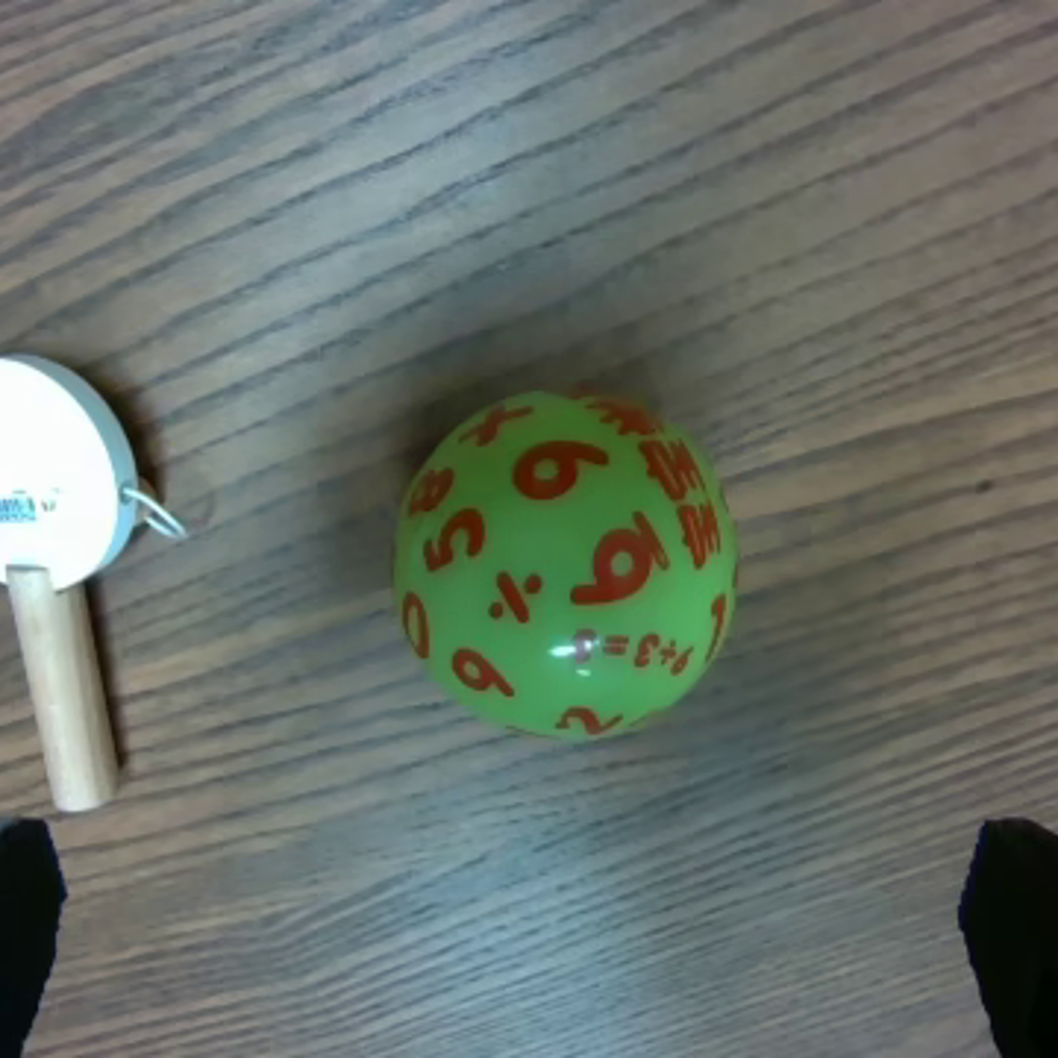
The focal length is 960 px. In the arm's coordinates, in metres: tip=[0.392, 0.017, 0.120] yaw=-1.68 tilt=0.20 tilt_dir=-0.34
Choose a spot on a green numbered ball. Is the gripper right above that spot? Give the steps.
Green numbered ball: pixel (568, 548)
Going straight down, the gripper lands at: (481, 646)
Offset right in the picture ≈ 0.014 m
Offset up in the picture ≈ 0.018 m
Picture right, in the arm's axes = (cos(yaw), sin(yaw)) = (cos(-1.68), sin(-1.68)) = (-0.109, -0.994)
Picture up, in the arm's axes = (-sin(yaw), cos(yaw)) = (0.994, -0.109)
Move = offset right × picture right + offset up × picture up = 0.014 × (-0.109, -0.994) + 0.018 × (0.994, -0.109) = (0.016, -0.016) m
Target = tip + move = (0.392, 0.017) + (0.016, -0.016) = (0.408, 0.001) m
Length of the move = √(0.016² + (-0.016)²) = 0.023 m
Lined up (within 0.02 m)? 0.023 ≥ 0.02, so no
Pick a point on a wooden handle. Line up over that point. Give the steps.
Wooden handle: pixel (51, 612)
Going straight down, the gripper lands at: (481, 646)
Offset right in the picture ≈ -0.092 m
Offset up in the picture ≈ -0.010 m (as if seen from straight overhead; perspective puts the point's pixel above the landing spot)
Picture right, in the arm's axes = (cos(yaw), sin(yaw)) = (cos(-1.68), sin(-1.68)) = (-0.109, -0.994)
Picture up, in the arm's axes = (-sin(yaw), cos(yaw)) = (0.994, -0.109)
Move = offset right × picture right + offset up × picture up = -0.092 × (-0.109, -0.994) + (-0.010) × (0.994, -0.109) = (0.000, 0.093) m
Target = tip + move = (0.392, 0.017) + (0.000, 0.093) = (0.392, 0.110) m
Length of the move = √(0.000² + 0.093²) = 0.093 m
Lined up already (within 0.02 m)? 0.093 ≥ 0.02, so no
